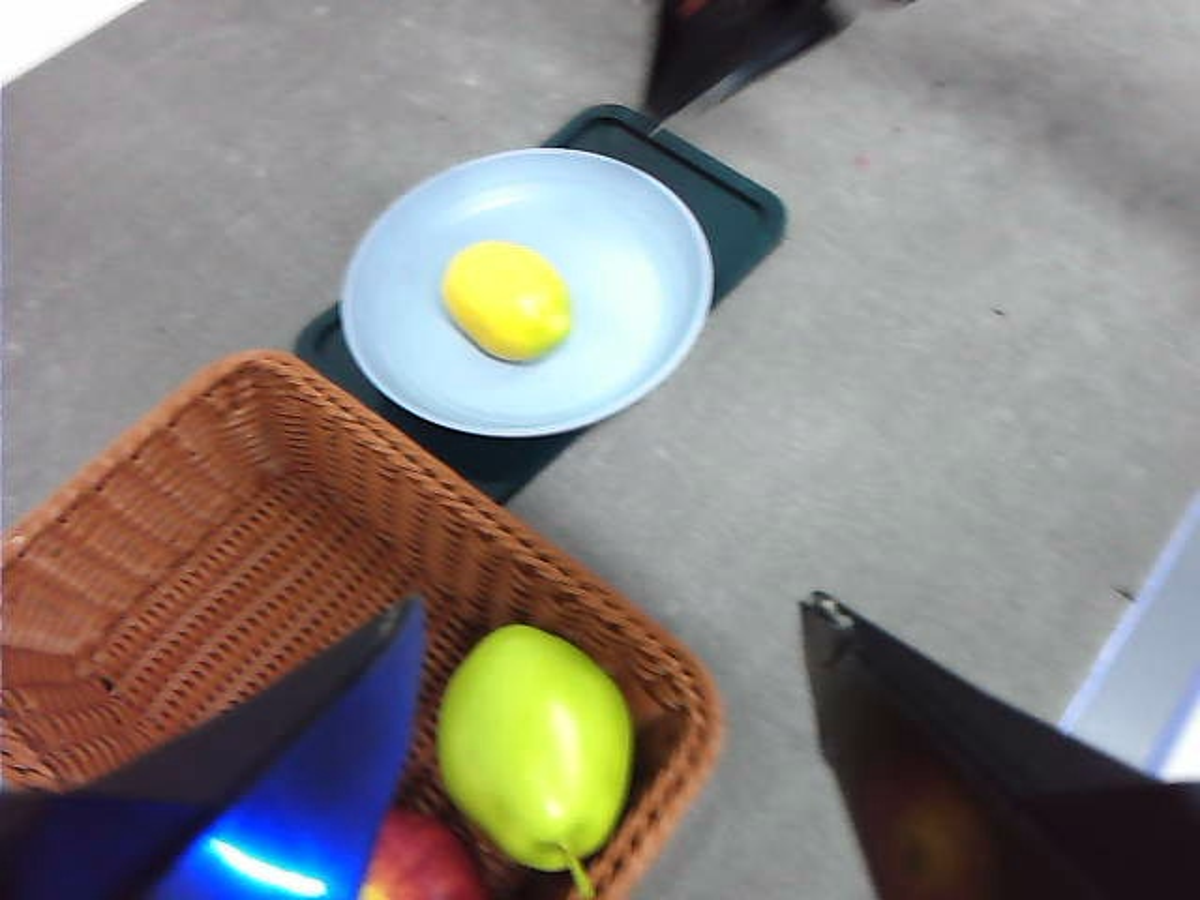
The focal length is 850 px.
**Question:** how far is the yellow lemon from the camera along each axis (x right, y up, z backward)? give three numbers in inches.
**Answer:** (-2.2, 3.0, -17.0)

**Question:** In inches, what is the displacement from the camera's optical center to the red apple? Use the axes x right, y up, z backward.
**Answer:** (-0.5, -1.0, -2.2)

